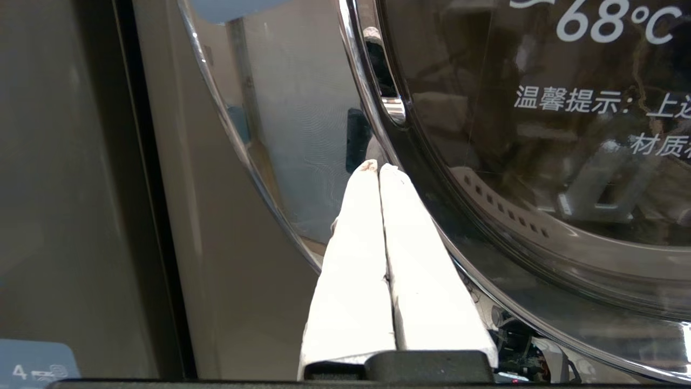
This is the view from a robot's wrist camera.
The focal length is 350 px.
depth of pixel <42, 341>
Answer in millimeters. -> 301
depth of pixel <53, 191>
Answer in millimeters. -> 267
depth of pixel <96, 319>
Answer in millimeters. -> 310
depth of pixel <61, 136>
Answer in millimeters. -> 257
depth of pixel <85, 274>
Answer in millimeters. -> 294
depth of pixel <72, 336>
Answer in millimeters. -> 306
How far does the camera sit from pixel <29, 321>, in millimeters? -> 293
